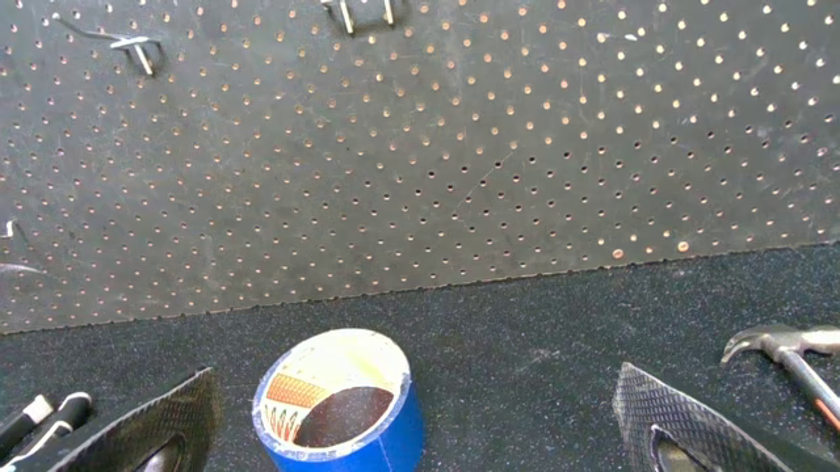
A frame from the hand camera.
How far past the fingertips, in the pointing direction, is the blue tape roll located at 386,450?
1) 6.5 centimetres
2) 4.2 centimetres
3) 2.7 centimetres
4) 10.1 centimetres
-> 1
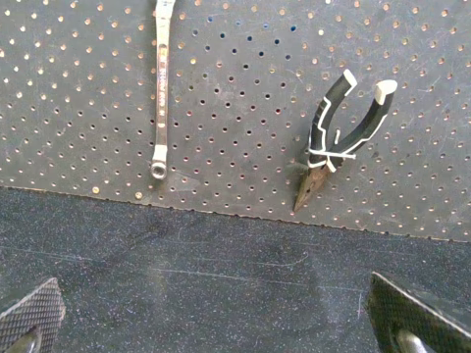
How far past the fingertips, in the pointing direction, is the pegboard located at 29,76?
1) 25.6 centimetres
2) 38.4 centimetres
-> 1
